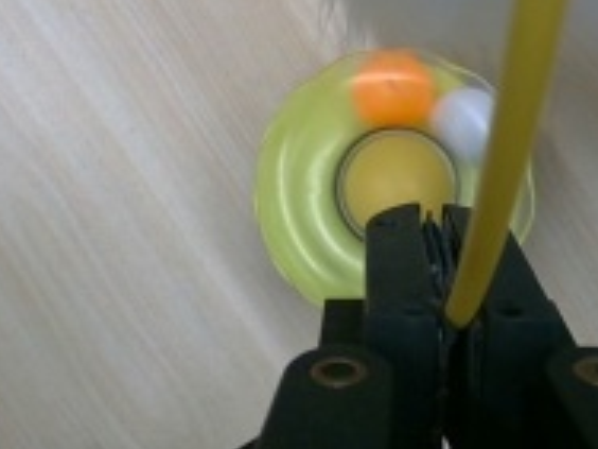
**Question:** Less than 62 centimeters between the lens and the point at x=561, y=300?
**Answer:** Yes

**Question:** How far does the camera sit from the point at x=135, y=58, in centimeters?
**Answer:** Close to 26.1 centimeters.

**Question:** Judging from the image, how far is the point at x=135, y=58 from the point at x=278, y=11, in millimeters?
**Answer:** approx 56 millimeters

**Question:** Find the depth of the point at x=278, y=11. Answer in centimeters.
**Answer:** It's about 25.6 centimeters away.

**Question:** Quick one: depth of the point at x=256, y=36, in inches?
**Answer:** Roughly 10.1 inches.

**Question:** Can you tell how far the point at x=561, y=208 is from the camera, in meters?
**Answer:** 0.252 meters from the camera.

